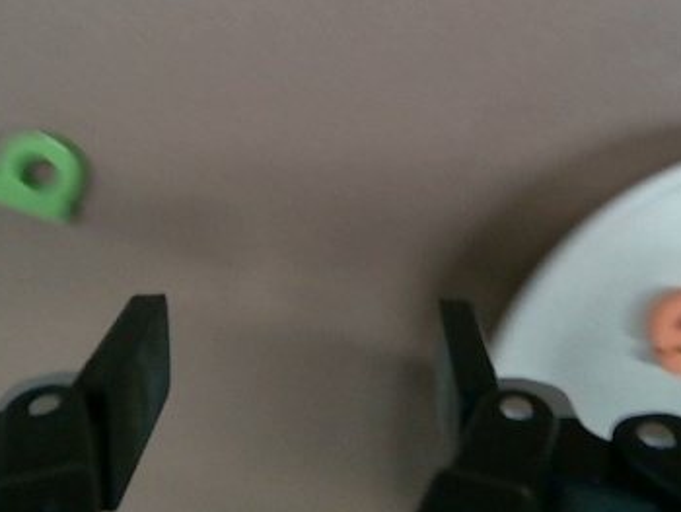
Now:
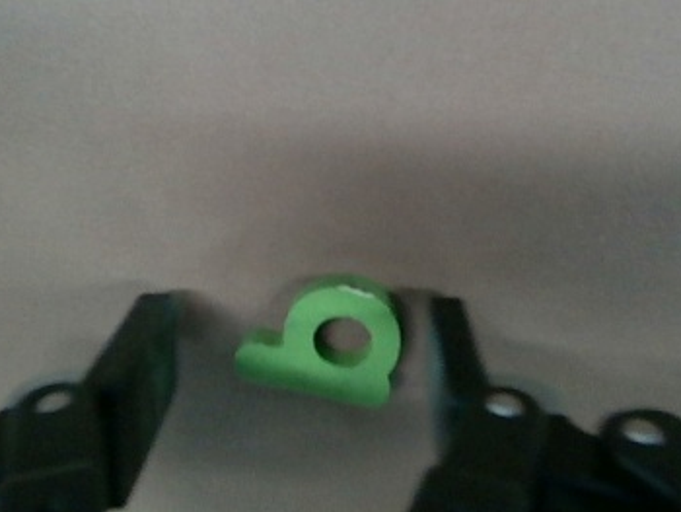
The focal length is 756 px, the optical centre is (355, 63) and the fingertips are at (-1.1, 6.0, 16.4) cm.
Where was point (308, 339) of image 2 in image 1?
[14, 168]
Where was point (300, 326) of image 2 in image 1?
[10, 158]
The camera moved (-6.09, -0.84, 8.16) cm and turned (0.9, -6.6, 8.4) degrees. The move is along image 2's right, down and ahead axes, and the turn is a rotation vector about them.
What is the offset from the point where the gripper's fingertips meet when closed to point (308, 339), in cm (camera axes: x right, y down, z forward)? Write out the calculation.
Match in image 1: (14, 168)
Lens distortion: small
Without the rotation = (14, 168) rotated by (-0.9, 6.6, -8.4) degrees = (132, 216)
Shift in x = 132 - 308 = -176 px
Pixels from centre = 132 - 355 = -223 px
Depth = (focal length × move right - pixels from centre × move ahead) / shift = (756 × (-6.09) - (-223) × 8.16) / (-176) = (-4604.04 - (-1819.68)) / (-176) = -2784.36 / (-176) = 15.8 cm
Right of the camera = (x - centre x) × depth / focal length = (308 - 355) × 15.8 / 756 = -1.0 cm
Down from the camera = (y - centre y) × depth / focal length = (339 - 63) × 15.8 / 756 = 5.8 cm
Offset = (right, down, depth) - fingertips = (-1.0, 5.8, 15.8) - (-1.1, 6.0, 16.4) = (0.1, -0.2, -0.6) cm
Would the fingertips close on that exact spot? yes
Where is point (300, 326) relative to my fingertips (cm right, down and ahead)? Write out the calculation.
Match in image 1: (10, 158)
Lens distortion: small
Without the rotation = (10, 158) rotated by (-0.9, 6.6, -8.4) degrees = (127, 207)
Shift in x = 127 - 300 = -173 px
Pixels from centre = 127 - 355 = -228 px
Depth = (focal length × move right - pixels from centre × move ahead) / shift = (756 × (-6.09) - (-228) × 8.16) / (-173) = (-4604.04 - (-1860.48)) / (-173) = -2743.56 / (-173) = 15.9 cm
Right of the camera = (x - centre x) × depth / focal length = (300 - 355) × 15.9 / 756 = -1.2 cm
Down from the camera = (y - centre y) × depth / focal length = (326 - 63) × 15.9 / 756 = 5.5 cm
Offset = (right, down, depth) - fingertips = (-1.2, 5.5, 15.9) - (-1.1, 6.0, 16.4) = (-0.1, -0.5, -0.5) cm
Would the fingertips close on that exact spot? yes
